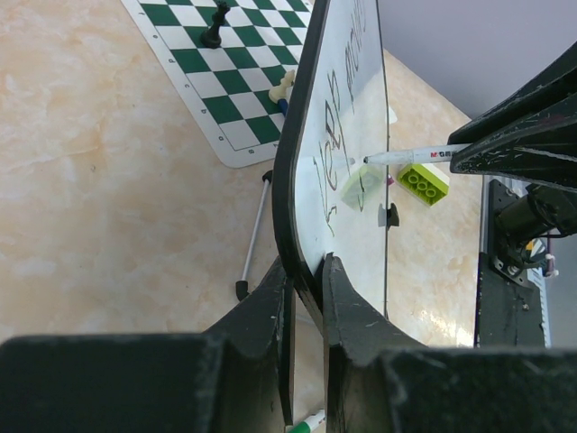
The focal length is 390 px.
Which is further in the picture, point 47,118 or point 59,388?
point 47,118

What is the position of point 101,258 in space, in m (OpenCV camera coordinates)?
(-0.144, 0.032, 0.306)

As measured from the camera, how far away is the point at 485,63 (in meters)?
0.724

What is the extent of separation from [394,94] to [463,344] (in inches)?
16.38

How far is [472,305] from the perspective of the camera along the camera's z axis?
48.1cm

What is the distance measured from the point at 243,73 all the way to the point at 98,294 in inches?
12.62

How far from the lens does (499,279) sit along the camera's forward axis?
53.0cm

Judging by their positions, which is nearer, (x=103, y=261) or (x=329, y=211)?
(x=329, y=211)

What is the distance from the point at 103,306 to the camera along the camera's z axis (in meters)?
0.290

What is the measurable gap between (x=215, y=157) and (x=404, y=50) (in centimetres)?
54.1

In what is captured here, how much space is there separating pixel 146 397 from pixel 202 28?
53.9 cm

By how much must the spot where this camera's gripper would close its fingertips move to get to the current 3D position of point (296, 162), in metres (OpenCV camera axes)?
(-0.005, -0.035, -0.036)

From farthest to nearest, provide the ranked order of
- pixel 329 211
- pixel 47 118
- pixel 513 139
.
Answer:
pixel 47 118 → pixel 513 139 → pixel 329 211

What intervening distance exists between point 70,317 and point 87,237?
62mm

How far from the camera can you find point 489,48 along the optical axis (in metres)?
0.703

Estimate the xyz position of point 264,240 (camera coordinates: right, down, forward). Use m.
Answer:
(-0.023, 0.023, 0.384)

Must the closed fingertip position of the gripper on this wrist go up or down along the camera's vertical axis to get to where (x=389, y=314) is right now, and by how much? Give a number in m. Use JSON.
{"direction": "down", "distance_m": 0.085}

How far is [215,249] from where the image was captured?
1.162 feet

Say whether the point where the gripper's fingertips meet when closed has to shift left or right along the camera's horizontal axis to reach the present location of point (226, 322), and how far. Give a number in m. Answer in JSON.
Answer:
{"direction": "left", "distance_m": 0.021}

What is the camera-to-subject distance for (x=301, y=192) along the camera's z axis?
0.382 ft

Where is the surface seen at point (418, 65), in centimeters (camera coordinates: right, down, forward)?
(26.3, -30.5, 77.2)

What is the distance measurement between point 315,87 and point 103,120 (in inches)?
11.56

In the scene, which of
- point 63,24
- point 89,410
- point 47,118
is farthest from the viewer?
point 63,24

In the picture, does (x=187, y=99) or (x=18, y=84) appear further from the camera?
(x=187, y=99)

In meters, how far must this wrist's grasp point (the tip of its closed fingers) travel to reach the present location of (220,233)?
0.227

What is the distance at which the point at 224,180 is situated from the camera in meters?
0.396

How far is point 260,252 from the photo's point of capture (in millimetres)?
375
